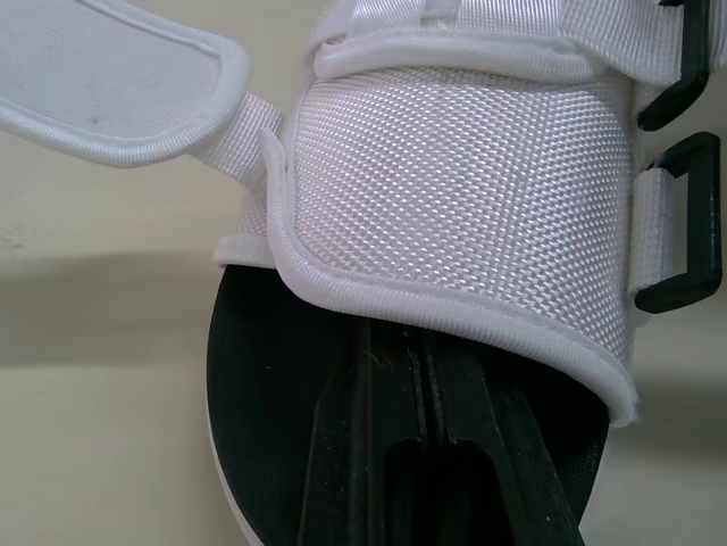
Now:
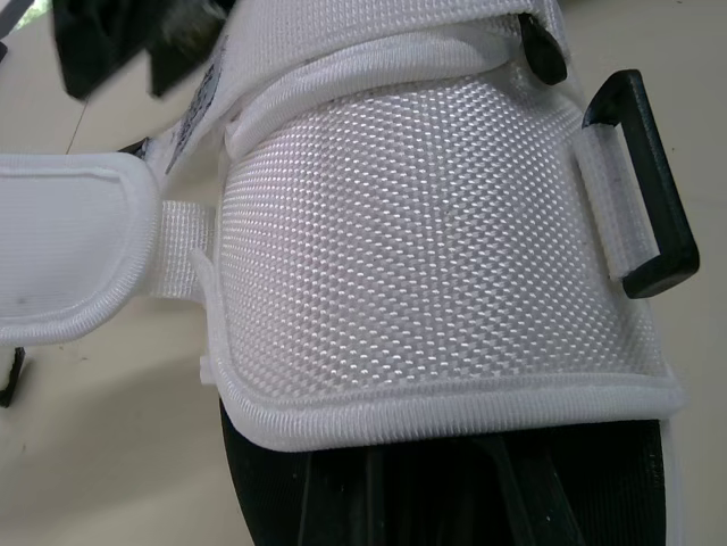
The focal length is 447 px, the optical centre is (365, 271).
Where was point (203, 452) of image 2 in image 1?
[149, 362]
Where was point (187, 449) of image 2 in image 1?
[132, 358]
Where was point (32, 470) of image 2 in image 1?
out of view
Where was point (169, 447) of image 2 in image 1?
[113, 354]
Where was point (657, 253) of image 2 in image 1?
on the gripper
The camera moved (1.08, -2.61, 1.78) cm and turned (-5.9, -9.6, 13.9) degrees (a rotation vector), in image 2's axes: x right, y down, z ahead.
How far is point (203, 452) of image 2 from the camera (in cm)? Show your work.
Match in image 1: (149, 362)
Lens distortion: small
Corrected for the turn = (149, 362) rotated by (5.9, 9.6, -13.9) degrees = (258, 348)
Disparity in y = 348 − 452 = -104 px
Pixels from centre = 348 − 271 = 77 px
Depth = (focal length × move down − pixels from centre × move ahead) ÷ disparity = (447 × (-2.61) − 77 × 1.78) ÷ (-104) = (-1166.67 − 137.06) ÷ (-104) = -1303.73 ÷ (-104) = 12.5 cm
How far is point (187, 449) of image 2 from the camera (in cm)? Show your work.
Match in image 1: (132, 358)
Lens distortion: small
Corrected for the turn = (132, 358) rotated by (5.9, 9.6, -13.9) degrees = (243, 348)
Disparity in y = 348 − 449 = -101 px
Pixels from centre = 348 − 271 = 77 px
Depth = (focal length × move down − pixels from centre × move ahead) ÷ disparity = (447 × (-2.61) − 77 × 1.78) ÷ (-101) = (-1166.67 − 137.06) ÷ (-101) = -1303.73 ÷ (-101) = 12.9 cm
